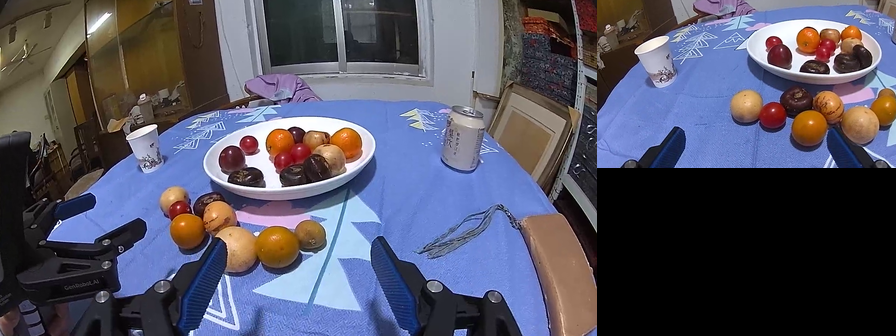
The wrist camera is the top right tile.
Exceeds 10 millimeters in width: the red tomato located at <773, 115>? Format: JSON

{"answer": true}

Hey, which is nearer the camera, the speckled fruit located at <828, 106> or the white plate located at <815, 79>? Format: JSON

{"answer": "speckled fruit"}

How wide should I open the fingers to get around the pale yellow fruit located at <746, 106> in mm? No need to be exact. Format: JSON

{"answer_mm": 40}

